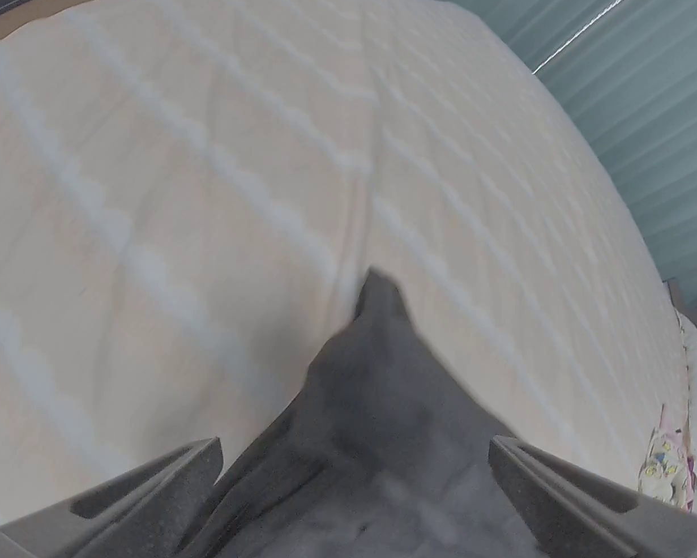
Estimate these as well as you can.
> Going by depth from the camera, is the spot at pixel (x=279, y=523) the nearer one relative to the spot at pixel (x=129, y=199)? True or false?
true
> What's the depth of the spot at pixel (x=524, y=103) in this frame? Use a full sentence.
The z-distance from the camera to the spot at pixel (x=524, y=103) is 52.9cm.
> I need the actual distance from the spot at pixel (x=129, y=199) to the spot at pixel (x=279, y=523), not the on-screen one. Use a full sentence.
The spot at pixel (x=279, y=523) lies at a distance from the spot at pixel (x=129, y=199) of about 18.0cm.
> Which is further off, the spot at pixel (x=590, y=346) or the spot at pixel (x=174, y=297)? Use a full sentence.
Between the spot at pixel (x=590, y=346) and the spot at pixel (x=174, y=297), the object deeper in the scene is the spot at pixel (x=590, y=346).
